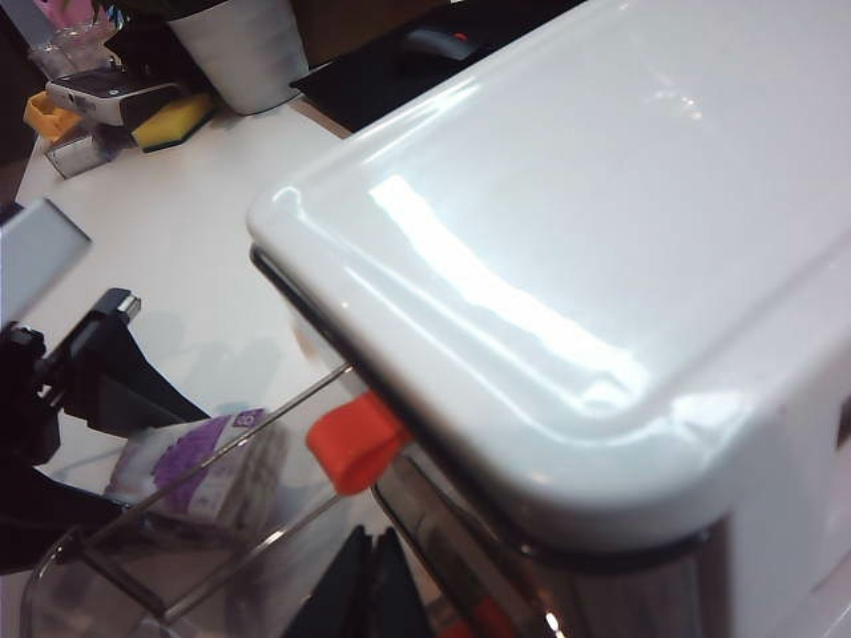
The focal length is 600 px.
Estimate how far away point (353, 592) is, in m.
0.083
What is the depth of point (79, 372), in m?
0.262
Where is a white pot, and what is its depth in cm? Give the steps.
Location: (243, 43)
Opposite edges: (204, 71), (298, 35)
Span in pixels = sqrt((298 - 204)**2 + (71 - 35)**2) = 101 px
True span ~ 12.9 cm
Depth = focal length * true span / span in pixels = 600 * 12.9 / 101 = 76.6 cm
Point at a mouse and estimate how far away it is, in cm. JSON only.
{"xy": [427, 45], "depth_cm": 61.5}
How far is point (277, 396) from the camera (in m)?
0.347
